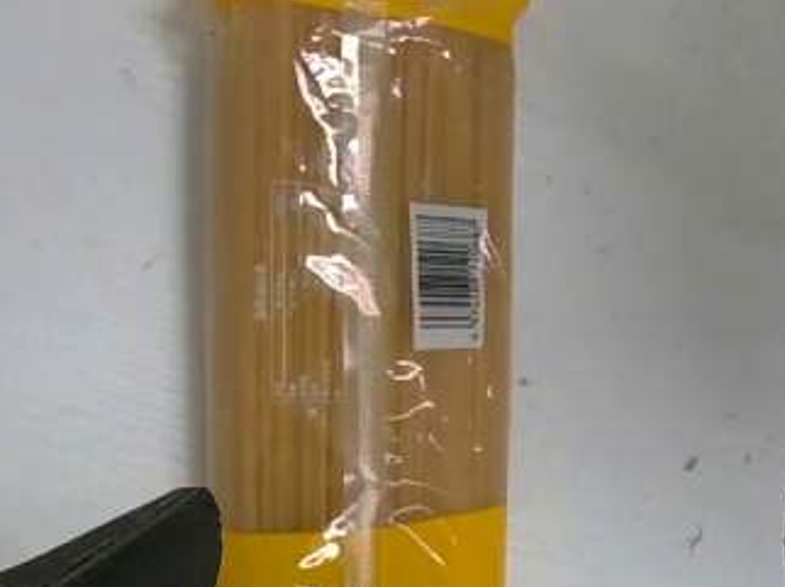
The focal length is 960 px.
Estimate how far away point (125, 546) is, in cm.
11.8
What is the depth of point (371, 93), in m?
0.235
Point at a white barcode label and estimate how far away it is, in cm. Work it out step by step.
Position in the image: (447, 232)
Opposite edges: (448, 208), (448, 349)
Size in pixels = 349 - 208 = 141 px
Real size ≈ 3.7 cm
Distance from the camera = focal length * real size / size in pixels = 960 * 3.7 / 141 = 25.2 cm
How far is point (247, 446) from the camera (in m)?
0.234
